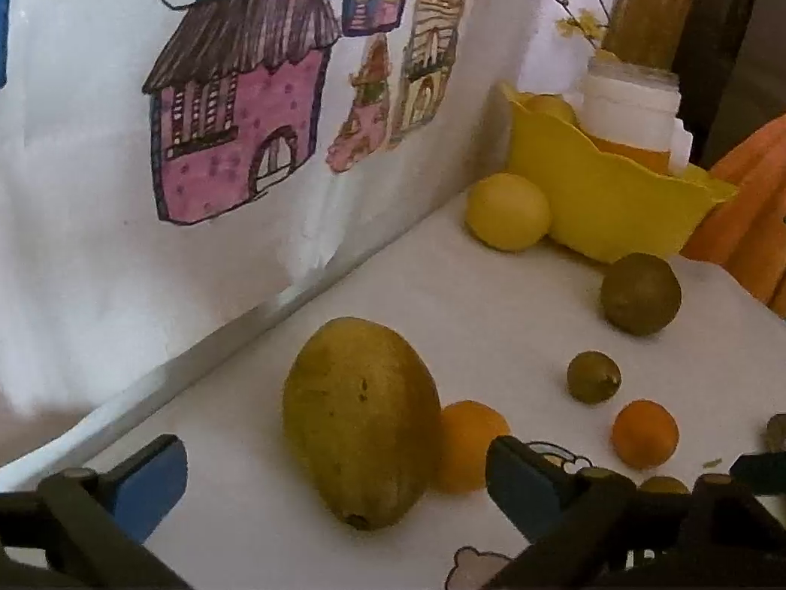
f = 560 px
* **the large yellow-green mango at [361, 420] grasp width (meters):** 0.05
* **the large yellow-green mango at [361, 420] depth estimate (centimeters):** 16
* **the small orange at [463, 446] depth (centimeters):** 19
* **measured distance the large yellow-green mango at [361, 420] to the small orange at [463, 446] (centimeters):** 5
